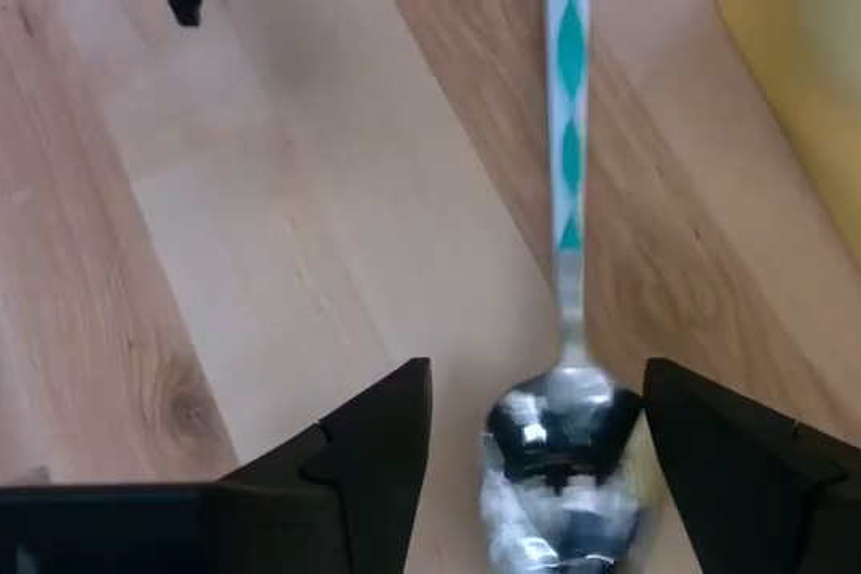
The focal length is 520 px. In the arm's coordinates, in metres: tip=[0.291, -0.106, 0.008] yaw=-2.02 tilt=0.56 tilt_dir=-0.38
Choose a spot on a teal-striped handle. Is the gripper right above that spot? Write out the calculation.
Teal-striped handle: at (566, 137)
Spot straight below the gripper: (539, 382)
Offset right in the picture ~ 0.008 m
Offset up in the picture ~ 0.059 m
Picture right, in the arm's axes = (cos(yaw), sin(yaw)) = (cos(-2.02), sin(-2.02)) = (-0.434, -0.901)
Picture up, in the arm's axes = (-sin(yaw), cos(yaw)) = (0.901, -0.434)
Move = offset right * picture right + offset up * picture up = 0.008 * (-0.434, -0.901) + 0.059 * (0.901, -0.434) = (0.050, -0.033) m
Target = tip + move = (0.291, -0.106) + (0.050, -0.033) = (0.341, -0.139) m
Distance to move = sqrt(0.050**2 + (-0.033)**2) = 0.060 m
Lined up (within 0.02 m)? 0.060 >= 0.02, so no
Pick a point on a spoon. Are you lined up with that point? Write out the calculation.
Spoon: at (562, 493)
Spot straight below the gripper: (539, 382)
Offset right in the picture ~ 0.004 m
Offset up in the picture ~ -0.022 m
Picture right, in the arm's axes = (cos(yaw), sin(yaw)) = (cos(-2.02), sin(-2.02)) = (-0.434, -0.901)
Picture up, in the arm's axes = (-sin(yaw), cos(yaw)) = (0.901, -0.434)
Move = offset right * picture right + offset up * picture up = 0.004 * (-0.434, -0.901) + (-0.022) * (0.901, -0.434) = (-0.022, 0.006) m
Target = tip + move = (0.291, -0.106) + (-0.022, 0.006) = (0.269, -0.100) m
Distance to move = sqrt((-0.022)**2 + 0.006**2) = 0.023 m
Lined up (within 0.02 m)? 0.023 >= 0.02, so no
